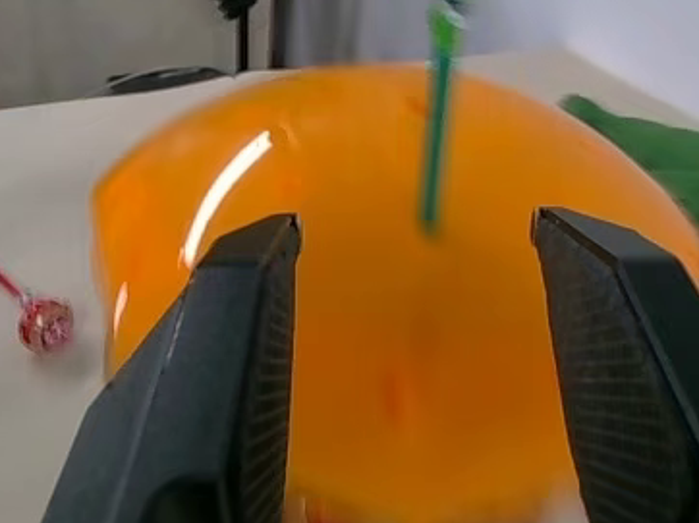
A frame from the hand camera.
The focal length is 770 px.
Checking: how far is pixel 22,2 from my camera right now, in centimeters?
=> 89.4 centimeters
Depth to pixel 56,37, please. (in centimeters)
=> 93.2 centimeters
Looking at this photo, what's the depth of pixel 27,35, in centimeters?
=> 91.9 centimeters
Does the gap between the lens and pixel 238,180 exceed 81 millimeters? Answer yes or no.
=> Yes
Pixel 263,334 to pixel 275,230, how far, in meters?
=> 0.020 meters
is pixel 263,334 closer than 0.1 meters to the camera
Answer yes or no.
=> Yes
